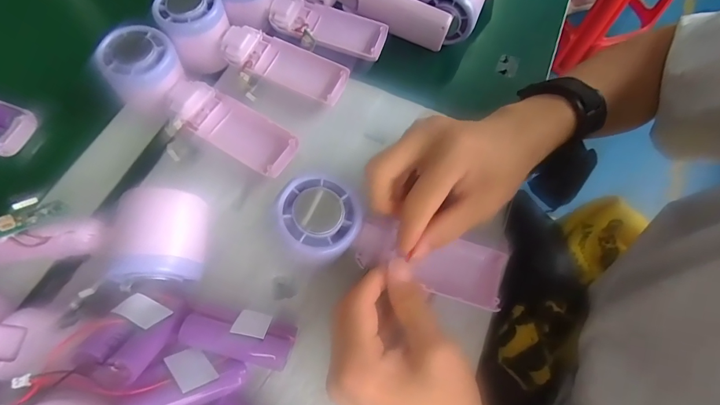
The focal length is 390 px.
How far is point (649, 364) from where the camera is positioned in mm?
241

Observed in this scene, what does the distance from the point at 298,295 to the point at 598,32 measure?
5.122 feet

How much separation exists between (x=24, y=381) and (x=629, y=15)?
5.762ft

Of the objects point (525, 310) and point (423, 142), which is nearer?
point (423, 142)

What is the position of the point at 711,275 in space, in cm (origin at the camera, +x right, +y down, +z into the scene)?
(20.5, 4.2, 22.9)

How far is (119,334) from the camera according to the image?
0.218m

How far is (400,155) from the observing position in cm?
23.1

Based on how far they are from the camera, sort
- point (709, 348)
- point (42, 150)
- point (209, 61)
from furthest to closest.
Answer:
point (42, 150) > point (209, 61) > point (709, 348)

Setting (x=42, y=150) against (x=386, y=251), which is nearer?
(x=386, y=251)

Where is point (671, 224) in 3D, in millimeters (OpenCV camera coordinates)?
(222, 15, 281)

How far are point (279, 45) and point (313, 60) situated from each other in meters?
0.034

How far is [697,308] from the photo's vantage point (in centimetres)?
23.1

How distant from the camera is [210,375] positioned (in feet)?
0.736

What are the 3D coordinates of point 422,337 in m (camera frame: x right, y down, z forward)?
(0.033, 0.071, 0.208)

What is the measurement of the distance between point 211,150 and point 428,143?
0.178 meters

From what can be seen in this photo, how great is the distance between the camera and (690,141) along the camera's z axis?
320 mm

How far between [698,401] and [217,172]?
0.337 meters

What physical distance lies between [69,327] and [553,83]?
1.192 feet

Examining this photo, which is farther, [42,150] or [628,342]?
[42,150]

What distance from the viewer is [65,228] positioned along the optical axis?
0.802 ft

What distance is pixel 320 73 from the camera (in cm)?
34.7

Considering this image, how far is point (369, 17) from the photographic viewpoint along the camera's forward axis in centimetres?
37.6

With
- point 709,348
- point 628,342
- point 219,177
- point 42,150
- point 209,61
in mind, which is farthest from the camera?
point 42,150
